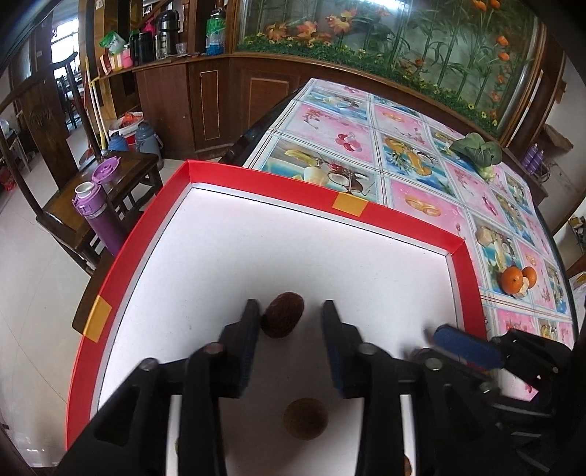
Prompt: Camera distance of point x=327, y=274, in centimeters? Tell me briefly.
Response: Point x=327, y=274 appears at a camera distance of 15.3 cm.

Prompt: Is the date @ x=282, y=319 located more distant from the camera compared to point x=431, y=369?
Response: yep

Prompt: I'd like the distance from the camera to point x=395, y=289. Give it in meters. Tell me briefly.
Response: Measured from the camera, point x=395, y=289 is 0.156 m away.

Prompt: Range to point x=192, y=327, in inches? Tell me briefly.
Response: From where the picture was taken, point x=192, y=327 is about 4.6 in away.

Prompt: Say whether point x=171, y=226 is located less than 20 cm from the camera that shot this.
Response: yep

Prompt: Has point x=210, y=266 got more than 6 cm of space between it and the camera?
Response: yep

